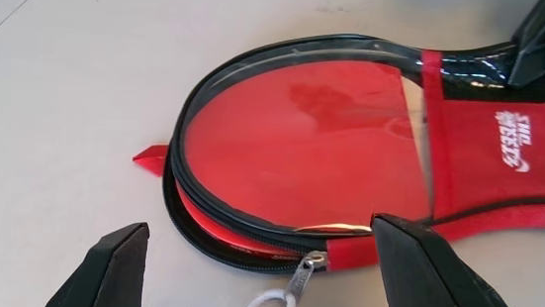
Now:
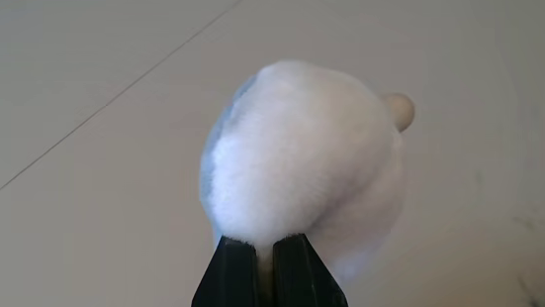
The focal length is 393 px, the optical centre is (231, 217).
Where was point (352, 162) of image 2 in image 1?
out of view
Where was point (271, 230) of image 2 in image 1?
out of view
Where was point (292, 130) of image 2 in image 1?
out of view
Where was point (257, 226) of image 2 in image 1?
out of view
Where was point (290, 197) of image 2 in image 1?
out of view
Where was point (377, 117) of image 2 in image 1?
out of view
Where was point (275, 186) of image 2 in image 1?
out of view
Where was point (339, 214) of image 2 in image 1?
out of view
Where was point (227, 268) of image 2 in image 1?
on the gripper
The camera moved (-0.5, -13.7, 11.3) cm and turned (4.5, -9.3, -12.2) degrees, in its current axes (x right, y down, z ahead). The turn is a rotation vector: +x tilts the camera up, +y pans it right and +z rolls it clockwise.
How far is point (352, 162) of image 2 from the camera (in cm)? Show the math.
In image 1: out of view, so can't triangulate
Depth: about 11.1 cm
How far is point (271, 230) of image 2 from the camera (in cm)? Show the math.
In image 1: out of view, so can't triangulate
Depth: about 10.6 cm
